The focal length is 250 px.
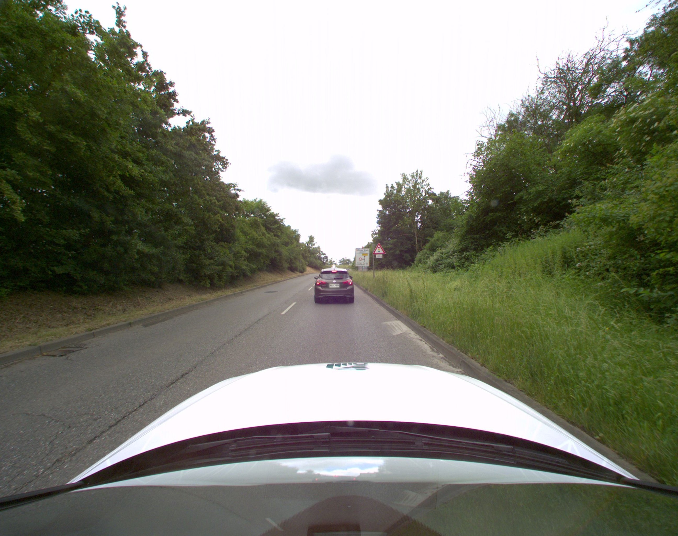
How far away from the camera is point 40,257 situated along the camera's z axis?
7.07 meters

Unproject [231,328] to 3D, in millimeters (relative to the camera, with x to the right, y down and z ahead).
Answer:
(-2925, 1583, 6619)

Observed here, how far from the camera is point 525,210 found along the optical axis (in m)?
15.1

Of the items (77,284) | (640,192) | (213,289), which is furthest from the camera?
(213,289)

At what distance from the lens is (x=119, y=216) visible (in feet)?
27.2

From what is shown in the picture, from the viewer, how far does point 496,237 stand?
716 inches

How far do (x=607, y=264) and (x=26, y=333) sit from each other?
12463mm

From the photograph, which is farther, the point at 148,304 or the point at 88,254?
the point at 148,304

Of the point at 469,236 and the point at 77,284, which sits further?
the point at 469,236

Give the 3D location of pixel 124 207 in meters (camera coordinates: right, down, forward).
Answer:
(-7.20, -1.92, 8.34)

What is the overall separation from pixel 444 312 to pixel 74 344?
7563 millimetres

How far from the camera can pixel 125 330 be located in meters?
6.28

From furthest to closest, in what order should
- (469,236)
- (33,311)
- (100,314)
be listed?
(469,236) → (100,314) → (33,311)

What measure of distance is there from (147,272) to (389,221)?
30.9m

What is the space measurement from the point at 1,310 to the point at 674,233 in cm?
1219

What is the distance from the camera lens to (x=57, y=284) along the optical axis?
7512mm

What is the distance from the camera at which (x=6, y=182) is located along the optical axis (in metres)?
4.98

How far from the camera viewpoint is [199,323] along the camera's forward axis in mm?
7009

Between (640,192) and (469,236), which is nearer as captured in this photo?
(640,192)

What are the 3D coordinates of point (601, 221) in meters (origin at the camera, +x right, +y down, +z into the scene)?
(4.70, -0.82, 4.63)

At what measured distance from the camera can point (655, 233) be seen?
10.7ft

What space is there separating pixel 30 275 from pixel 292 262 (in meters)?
33.4

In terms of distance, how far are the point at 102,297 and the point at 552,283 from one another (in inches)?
526
